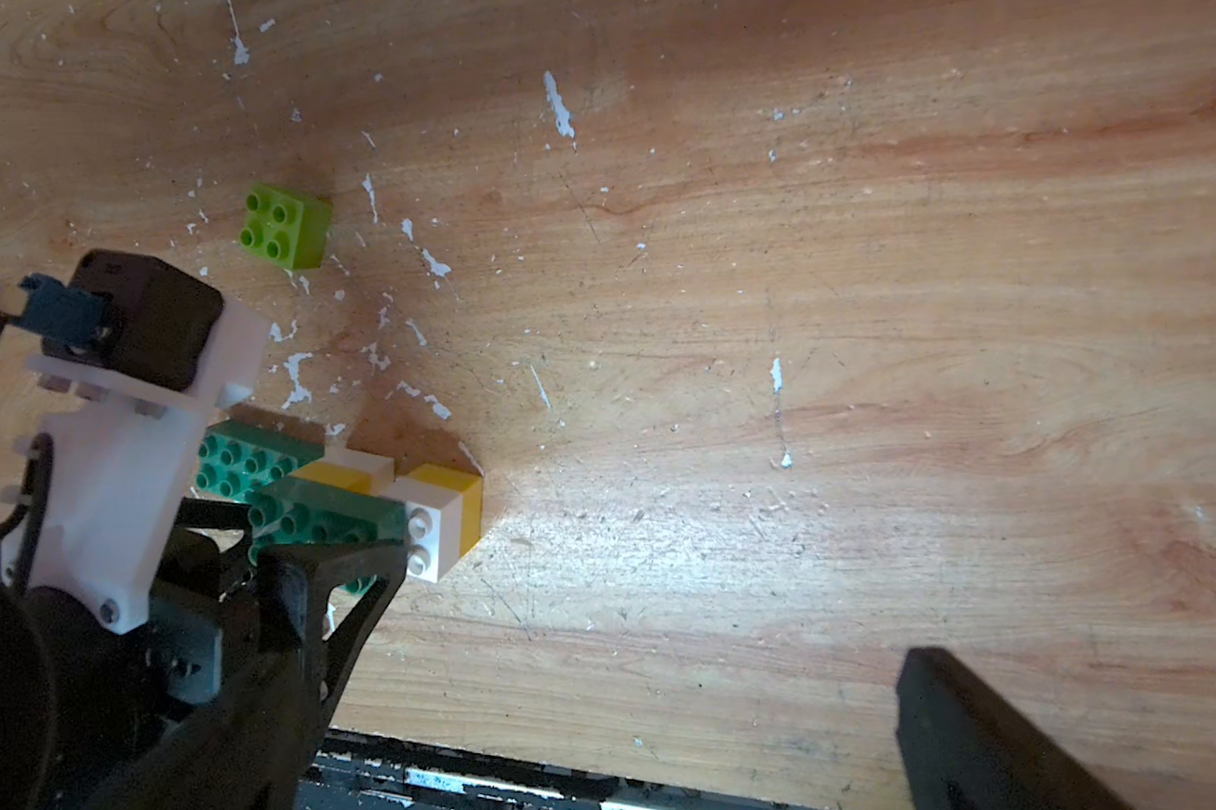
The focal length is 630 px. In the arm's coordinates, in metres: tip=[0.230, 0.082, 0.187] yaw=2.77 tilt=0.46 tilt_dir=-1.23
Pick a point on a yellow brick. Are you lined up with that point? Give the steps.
Yellow brick: at (325, 472)
Where the gripper would land: (734, 409)
Gap right in the picture ~ -0.176 m
Gap up in the picture ~ -0.033 m
Picture right, in the arm's axes = (cos(yaw), sin(yaw)) = (cos(2.77), sin(2.77)) = (-0.932, 0.363)
Picture up, in the arm's axes = (-sin(yaw), cos(yaw)) = (-0.363, -0.932)
Move = gap right * picture right + gap up * picture up = -0.176 * (-0.932, 0.363) + (-0.033) * (-0.363, -0.932) = (0.176, -0.033) m
Goal = tip + move = (0.230, 0.082) + (0.176, -0.033) = (0.406, 0.049) m
Length of the move = sqrt(0.176**2 + (-0.033)**2) = 0.179 m
Lined up (within 0.02 m)? 0.179 >= 0.02, so no
